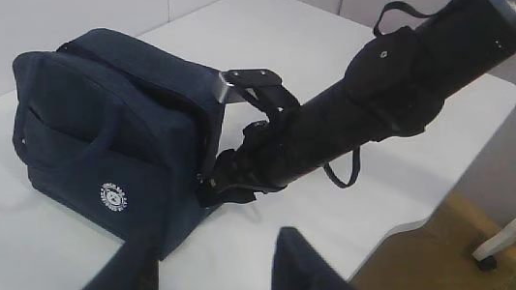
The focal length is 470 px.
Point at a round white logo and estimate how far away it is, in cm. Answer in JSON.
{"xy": [112, 195], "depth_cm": 48.8}
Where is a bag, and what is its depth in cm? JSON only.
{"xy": [119, 117], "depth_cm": 43.1}
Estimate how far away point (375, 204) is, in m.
0.601
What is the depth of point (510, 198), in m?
1.403
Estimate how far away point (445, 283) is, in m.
1.345
